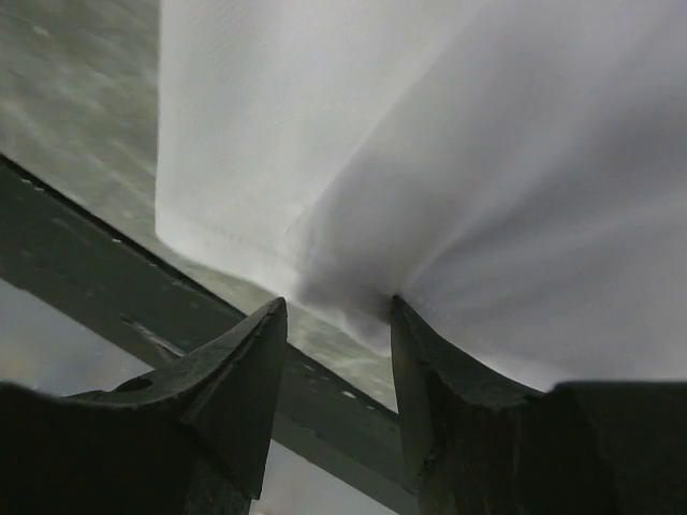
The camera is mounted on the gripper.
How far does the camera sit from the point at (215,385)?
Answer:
The point at (215,385) sits 7.6 cm from the camera.
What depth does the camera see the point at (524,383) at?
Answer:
The picture puts the point at (524,383) at a depth of 16.5 cm.
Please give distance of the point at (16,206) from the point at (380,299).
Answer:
Taking depth into account, the point at (16,206) and the point at (380,299) are 18.9 cm apart.
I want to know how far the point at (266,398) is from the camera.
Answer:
The point at (266,398) has a depth from the camera of 11.7 cm.
